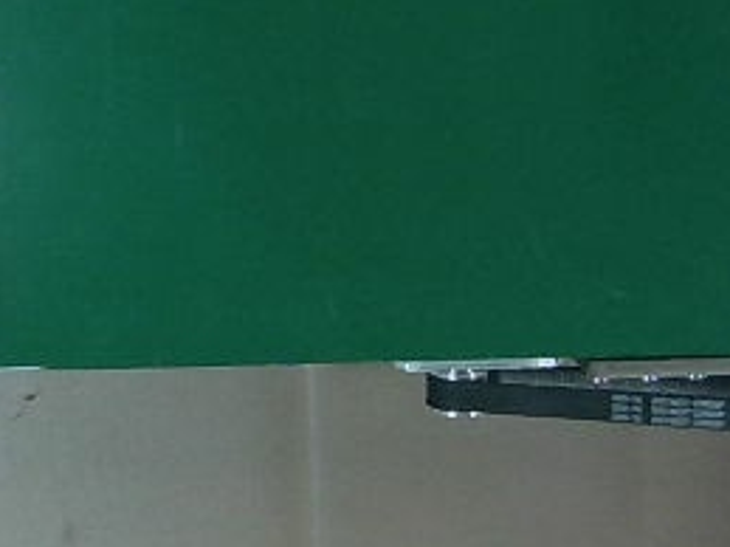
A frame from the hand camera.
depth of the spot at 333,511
approximately 47.3 centimeters
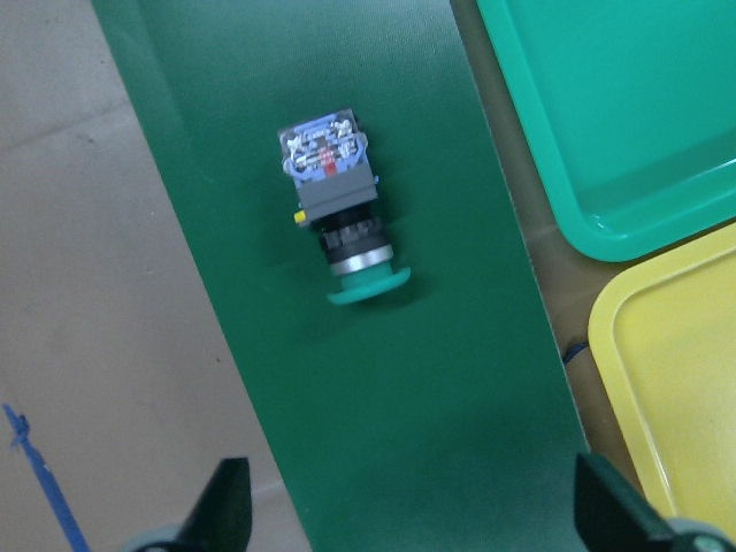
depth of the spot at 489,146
approximately 24.3 centimeters
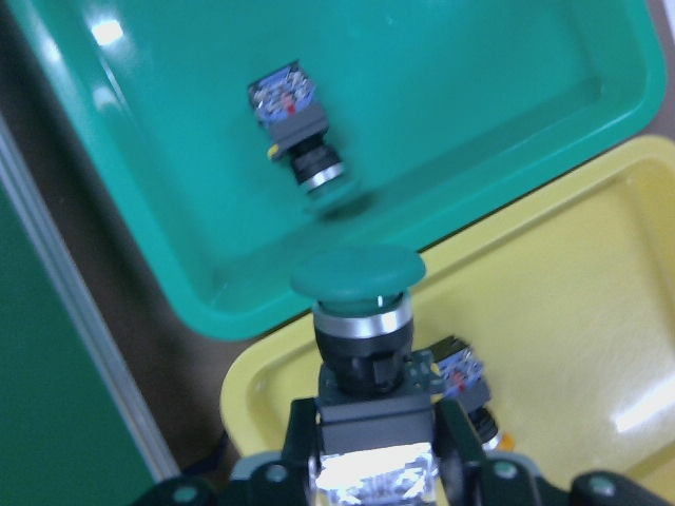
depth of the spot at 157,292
approximately 29.4 centimeters
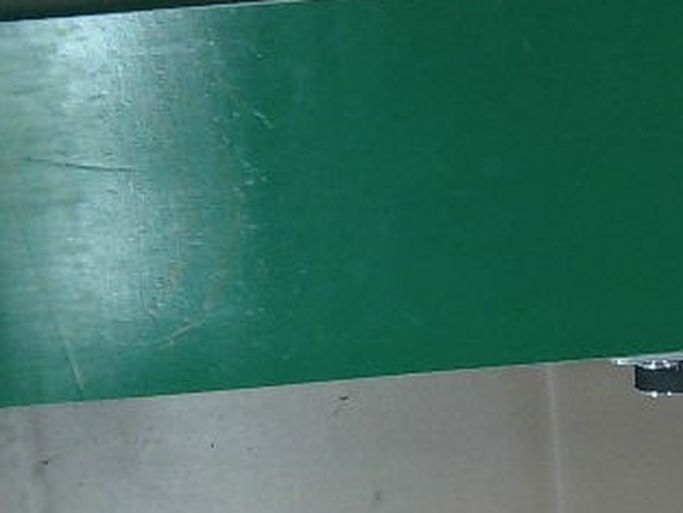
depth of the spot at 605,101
approximately 37.1 centimeters
